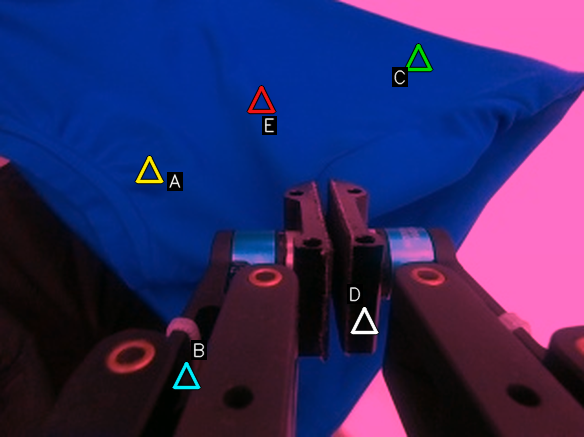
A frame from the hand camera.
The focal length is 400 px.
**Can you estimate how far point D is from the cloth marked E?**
It's about 5.8 inches.

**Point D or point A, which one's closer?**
Point D is nearer the lens.

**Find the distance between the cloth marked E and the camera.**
8.1 inches or so.

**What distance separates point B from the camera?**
Maybe 2.4 inches.

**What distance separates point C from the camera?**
8.5 inches.

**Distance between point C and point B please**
Roughly 8.2 inches in a straight line.

